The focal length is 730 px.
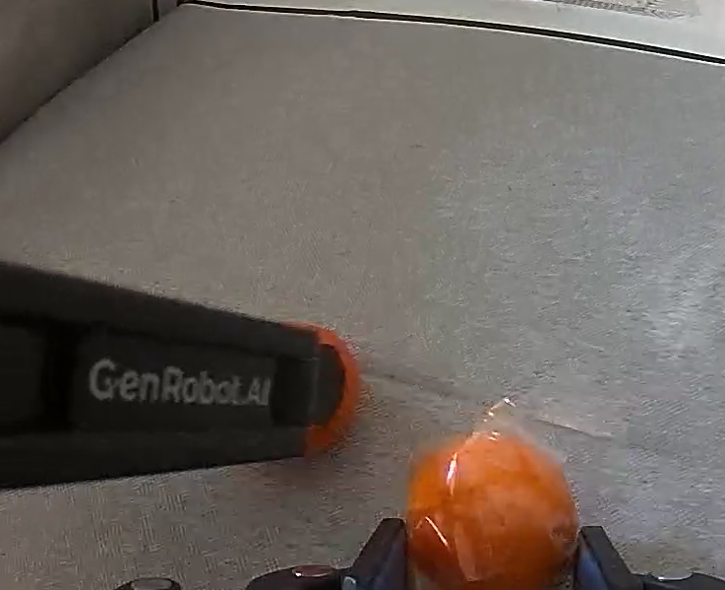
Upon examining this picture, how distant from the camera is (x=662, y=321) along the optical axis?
212 millimetres

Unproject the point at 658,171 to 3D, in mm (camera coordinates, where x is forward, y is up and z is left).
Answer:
(256, 48, -108)

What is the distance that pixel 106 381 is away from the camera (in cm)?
7.5

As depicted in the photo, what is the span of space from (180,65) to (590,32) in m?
0.206

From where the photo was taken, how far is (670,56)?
12.11 inches

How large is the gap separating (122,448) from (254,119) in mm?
258

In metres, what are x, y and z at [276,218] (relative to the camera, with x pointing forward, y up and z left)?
(0.271, 0.028, 0.032)

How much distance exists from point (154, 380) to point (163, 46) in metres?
0.346

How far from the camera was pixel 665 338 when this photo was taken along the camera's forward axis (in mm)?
208

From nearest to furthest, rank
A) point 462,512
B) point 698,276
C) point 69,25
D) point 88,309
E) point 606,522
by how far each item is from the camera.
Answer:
1. point 88,309
2. point 462,512
3. point 606,522
4. point 698,276
5. point 69,25

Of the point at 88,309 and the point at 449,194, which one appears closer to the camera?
the point at 88,309

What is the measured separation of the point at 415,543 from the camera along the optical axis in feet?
0.438

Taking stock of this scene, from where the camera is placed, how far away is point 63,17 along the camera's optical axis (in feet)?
1.090

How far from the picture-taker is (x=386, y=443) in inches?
7.90

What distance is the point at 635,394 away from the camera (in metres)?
0.197

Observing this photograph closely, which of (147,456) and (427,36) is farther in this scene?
(427,36)

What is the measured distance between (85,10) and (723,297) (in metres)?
0.329

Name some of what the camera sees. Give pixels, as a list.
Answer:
- bare orange (348, 403)
